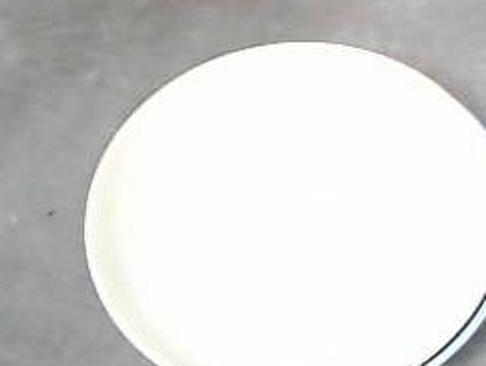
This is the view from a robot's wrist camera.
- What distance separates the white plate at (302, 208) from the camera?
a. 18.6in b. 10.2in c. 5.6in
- a
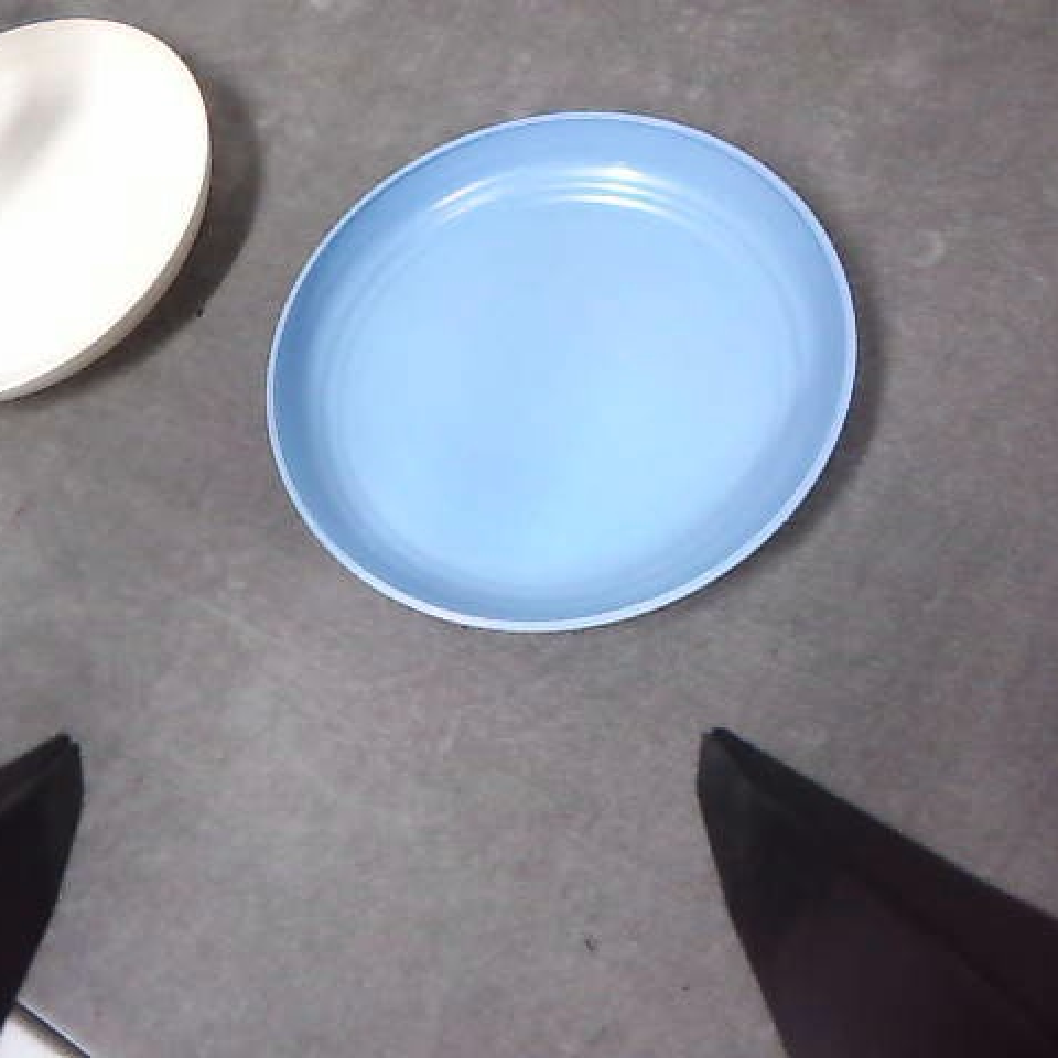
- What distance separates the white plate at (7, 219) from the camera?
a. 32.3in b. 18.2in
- b
